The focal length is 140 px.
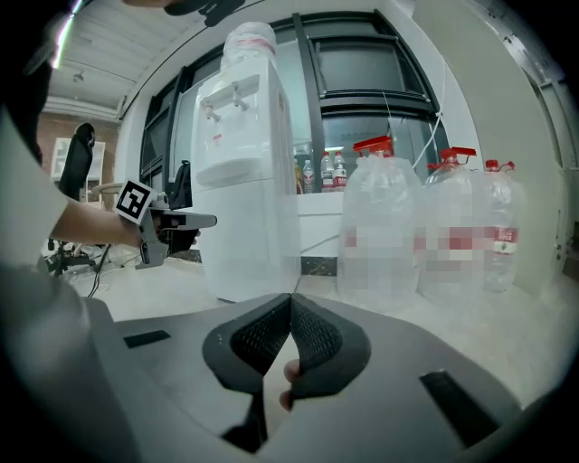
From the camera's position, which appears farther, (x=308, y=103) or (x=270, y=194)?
(x=308, y=103)

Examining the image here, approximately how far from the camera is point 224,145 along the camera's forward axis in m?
0.36

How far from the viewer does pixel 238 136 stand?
1.136 feet

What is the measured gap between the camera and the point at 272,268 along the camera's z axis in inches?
13.99

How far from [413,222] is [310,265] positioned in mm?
439

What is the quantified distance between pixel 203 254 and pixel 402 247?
1.911ft

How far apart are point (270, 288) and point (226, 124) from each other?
52.3 cm

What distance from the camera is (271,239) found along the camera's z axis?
13.45 inches

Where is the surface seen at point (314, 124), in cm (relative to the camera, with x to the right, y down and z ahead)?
(14.7, -65.4, 74.4)

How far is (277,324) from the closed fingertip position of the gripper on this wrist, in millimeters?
27

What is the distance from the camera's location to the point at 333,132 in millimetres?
813

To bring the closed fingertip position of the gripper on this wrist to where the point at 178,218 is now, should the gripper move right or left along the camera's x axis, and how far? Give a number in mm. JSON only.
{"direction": "left", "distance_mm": 199}

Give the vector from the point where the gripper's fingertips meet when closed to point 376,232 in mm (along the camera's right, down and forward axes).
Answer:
(217, -38, 197)

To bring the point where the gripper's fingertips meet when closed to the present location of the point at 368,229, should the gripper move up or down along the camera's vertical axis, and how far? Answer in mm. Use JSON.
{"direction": "up", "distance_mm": 47}

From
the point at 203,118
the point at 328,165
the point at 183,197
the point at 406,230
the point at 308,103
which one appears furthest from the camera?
the point at 183,197

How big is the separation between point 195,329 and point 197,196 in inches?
17.19

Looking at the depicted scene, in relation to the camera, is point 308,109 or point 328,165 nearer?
point 328,165

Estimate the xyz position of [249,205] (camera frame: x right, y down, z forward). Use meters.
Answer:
(-0.108, -0.054, 0.340)

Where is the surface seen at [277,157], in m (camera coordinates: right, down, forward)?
(-0.038, -0.187, 0.345)

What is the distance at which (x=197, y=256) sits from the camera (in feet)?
2.60

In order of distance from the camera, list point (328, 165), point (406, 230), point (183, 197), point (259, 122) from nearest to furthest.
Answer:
point (406, 230) < point (259, 122) < point (328, 165) < point (183, 197)

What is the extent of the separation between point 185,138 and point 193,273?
146.9 cm

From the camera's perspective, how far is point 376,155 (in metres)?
0.30

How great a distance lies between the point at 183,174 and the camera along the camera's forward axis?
38.37 inches

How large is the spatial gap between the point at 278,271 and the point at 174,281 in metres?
0.64

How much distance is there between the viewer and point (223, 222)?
0.37m
